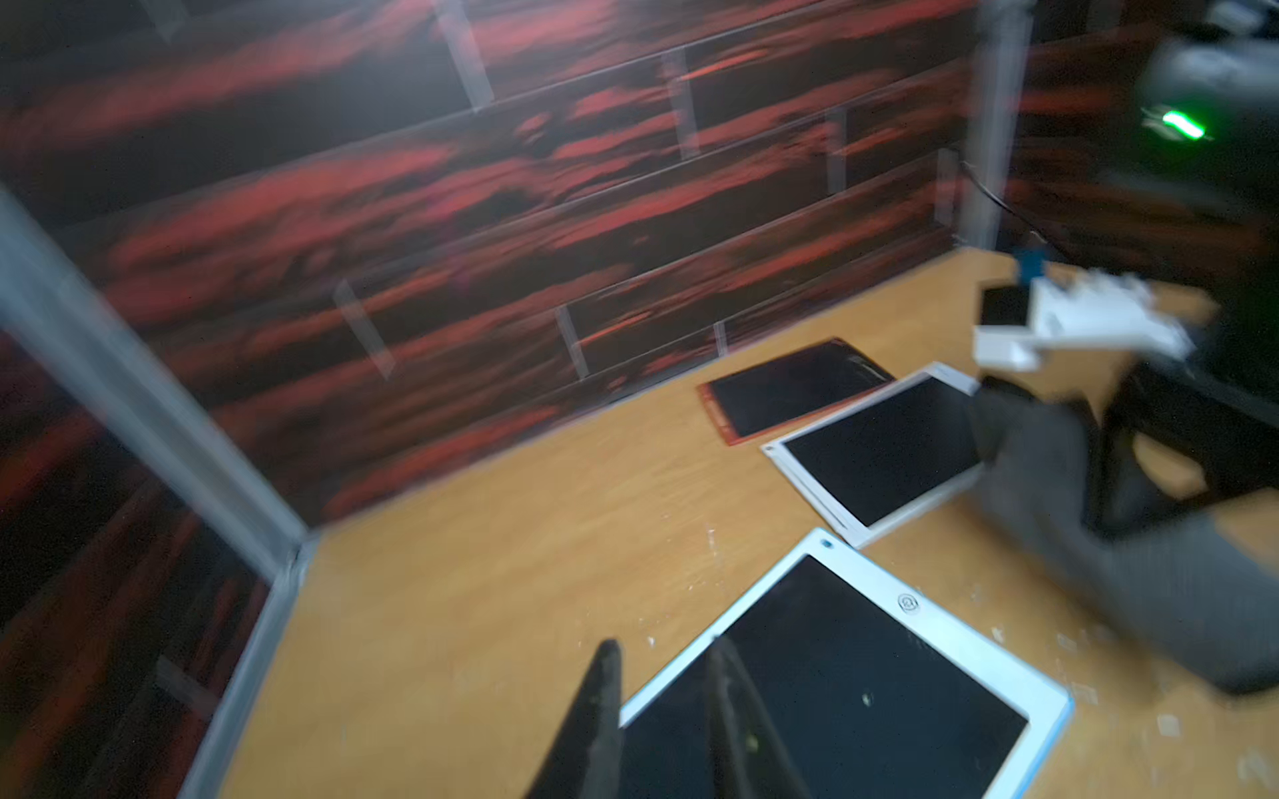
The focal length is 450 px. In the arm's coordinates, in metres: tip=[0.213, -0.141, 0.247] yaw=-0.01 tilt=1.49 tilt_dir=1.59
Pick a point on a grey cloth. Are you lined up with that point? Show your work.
Grey cloth: pixel (1174, 586)
Spot straight below the gripper: below the picture
Offset right in the picture ≈ 0.219 m
Offset up in the picture ≈ 0.085 m
Picture right, in the arm's axes = (cos(yaw), sin(yaw)) = (cos(-0.01), sin(-0.01)) = (1.000, -0.010)
Picture up, in the arm's axes = (-sin(yaw), cos(yaw)) = (0.010, 1.000)
Move = offset right × picture right + offset up × picture up = 0.219 × (1.000, -0.010) + 0.085 × (0.010, 1.000) = (0.220, 0.083) m
Goal = tip + move = (0.213, -0.141) + (0.220, 0.083) = (0.433, -0.058) m
Distance to move = √(0.220² + 0.083²) = 0.235 m
Lined up (within 0.02 m)? 0.235 ≥ 0.02, so no
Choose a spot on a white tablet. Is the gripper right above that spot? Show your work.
White tablet: pixel (886, 459)
Spot straight below the gripper: below the picture
Offset right in the picture ≈ 0.173 m
Offset up in the picture ≈ 0.292 m
Picture right, in the arm's axes = (cos(yaw), sin(yaw)) = (cos(-0.01), sin(-0.01)) = (1.000, -0.010)
Picture up, in the arm's axes = (-sin(yaw), cos(yaw)) = (0.010, 1.000)
Move = offset right × picture right + offset up × picture up = 0.173 × (1.000, -0.010) + 0.292 × (0.010, 1.000) = (0.176, 0.290) m
Goal = tip + move = (0.213, -0.141) + (0.176, 0.290) = (0.389, 0.149) m
Distance to move = √(0.176² + 0.290²) = 0.339 m
Lined up (within 0.02 m)? 0.339 ≥ 0.02, so no
